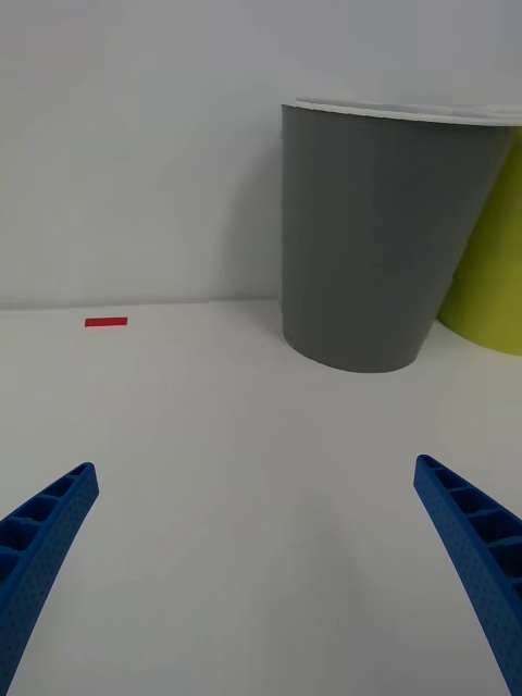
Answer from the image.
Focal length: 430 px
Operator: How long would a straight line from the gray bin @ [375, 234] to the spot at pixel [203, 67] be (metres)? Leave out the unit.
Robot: 0.239
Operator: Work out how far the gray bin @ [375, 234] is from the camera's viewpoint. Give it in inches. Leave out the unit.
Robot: 13.6
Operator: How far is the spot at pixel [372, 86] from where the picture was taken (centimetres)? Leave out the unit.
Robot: 44.9
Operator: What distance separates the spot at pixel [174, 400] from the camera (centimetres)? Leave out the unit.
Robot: 37.5
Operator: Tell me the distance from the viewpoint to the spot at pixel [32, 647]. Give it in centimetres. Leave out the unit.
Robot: 20.6
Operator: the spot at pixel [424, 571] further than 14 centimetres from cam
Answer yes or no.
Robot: Yes.
